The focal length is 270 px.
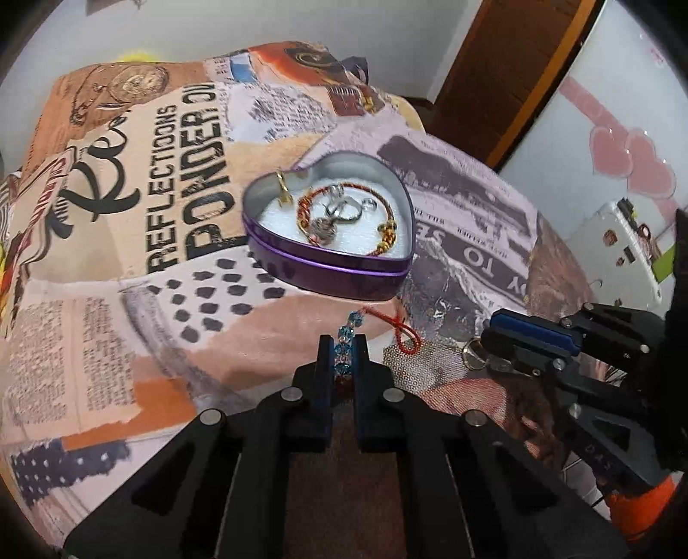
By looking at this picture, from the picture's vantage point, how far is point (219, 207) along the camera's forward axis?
0.169 metres

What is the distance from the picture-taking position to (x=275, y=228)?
137 millimetres

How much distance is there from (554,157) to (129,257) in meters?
1.268

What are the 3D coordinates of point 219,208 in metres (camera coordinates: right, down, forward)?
(-0.088, -0.049, 0.168)

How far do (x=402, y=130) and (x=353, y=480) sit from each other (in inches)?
12.45

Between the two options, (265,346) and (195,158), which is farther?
(195,158)

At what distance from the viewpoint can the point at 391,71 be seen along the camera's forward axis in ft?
4.627

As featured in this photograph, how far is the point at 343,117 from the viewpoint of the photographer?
298 mm

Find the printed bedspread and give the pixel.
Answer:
(108, 301)

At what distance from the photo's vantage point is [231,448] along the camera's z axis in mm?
64

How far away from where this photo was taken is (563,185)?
29.72 inches

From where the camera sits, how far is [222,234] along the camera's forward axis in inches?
6.18

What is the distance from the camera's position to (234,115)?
21.8 centimetres

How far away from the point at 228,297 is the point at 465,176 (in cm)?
24.3

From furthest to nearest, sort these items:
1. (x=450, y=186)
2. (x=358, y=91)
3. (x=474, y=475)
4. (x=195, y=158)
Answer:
(x=358, y=91) → (x=450, y=186) → (x=195, y=158) → (x=474, y=475)

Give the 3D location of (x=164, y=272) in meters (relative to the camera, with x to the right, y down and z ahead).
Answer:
(-0.110, -0.003, 0.134)

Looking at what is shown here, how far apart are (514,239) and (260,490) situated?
24.0cm

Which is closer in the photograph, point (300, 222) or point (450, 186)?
point (300, 222)
